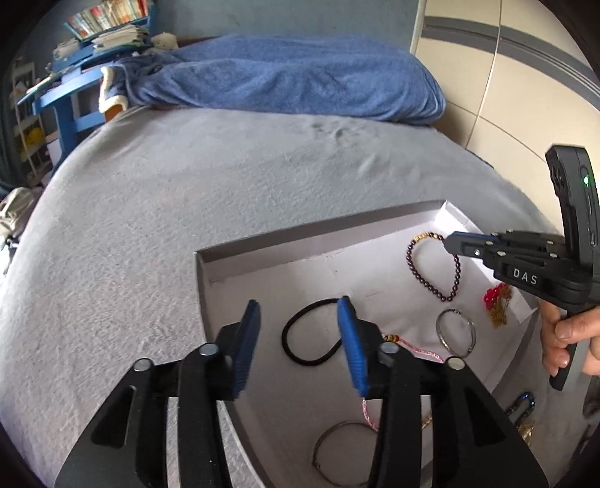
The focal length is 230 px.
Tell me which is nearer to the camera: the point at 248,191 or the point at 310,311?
the point at 310,311

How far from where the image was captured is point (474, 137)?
1049 mm

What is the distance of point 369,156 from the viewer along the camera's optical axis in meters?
0.419

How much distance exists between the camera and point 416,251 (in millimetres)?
224

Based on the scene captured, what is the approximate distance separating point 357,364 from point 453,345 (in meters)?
0.138

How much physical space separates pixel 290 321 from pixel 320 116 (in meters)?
0.703

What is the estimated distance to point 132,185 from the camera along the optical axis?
257 millimetres

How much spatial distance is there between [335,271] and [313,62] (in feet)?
2.925

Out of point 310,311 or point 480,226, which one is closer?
point 310,311

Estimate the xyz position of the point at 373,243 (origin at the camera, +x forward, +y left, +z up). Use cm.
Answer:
(22.4, -7.3, 0.6)

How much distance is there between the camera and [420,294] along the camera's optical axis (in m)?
0.187

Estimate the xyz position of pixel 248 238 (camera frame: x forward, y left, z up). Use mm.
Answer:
(162, 37, 7)

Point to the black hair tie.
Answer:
[300,338]

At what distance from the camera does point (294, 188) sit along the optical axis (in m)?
0.293

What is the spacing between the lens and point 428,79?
0.694 metres

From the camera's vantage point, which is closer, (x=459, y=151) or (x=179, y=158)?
(x=179, y=158)

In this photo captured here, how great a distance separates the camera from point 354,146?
44.4cm

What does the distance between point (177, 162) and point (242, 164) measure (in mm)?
113
